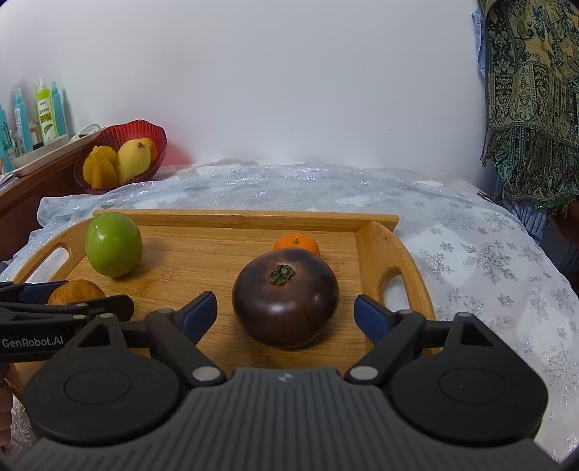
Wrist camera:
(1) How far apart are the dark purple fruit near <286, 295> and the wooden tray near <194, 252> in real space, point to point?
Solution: 139 mm
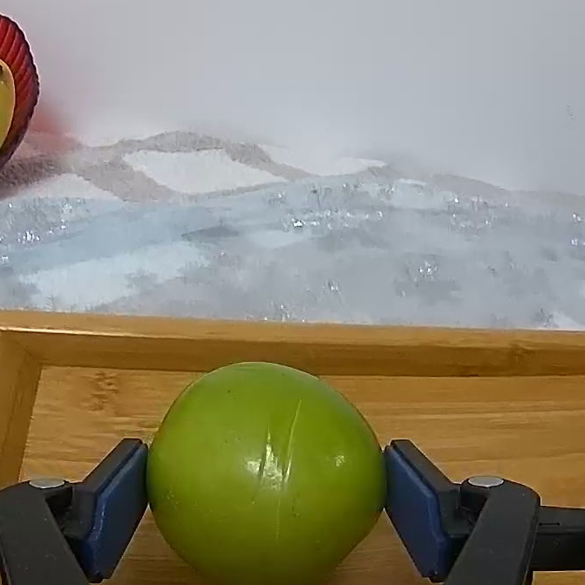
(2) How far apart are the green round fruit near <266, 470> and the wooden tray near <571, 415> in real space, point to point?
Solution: 172 mm
